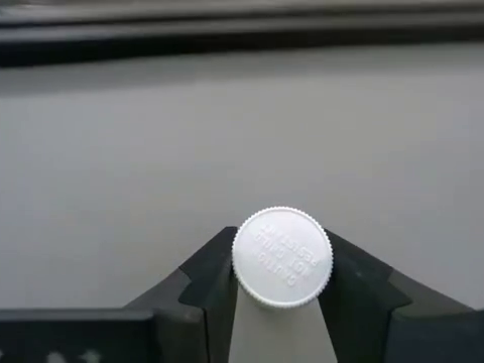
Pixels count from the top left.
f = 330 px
Find a white cap. Give the pixel, then the depth in cm.
<282, 256>, 8.5 centimeters
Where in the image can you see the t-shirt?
t-shirt not visible
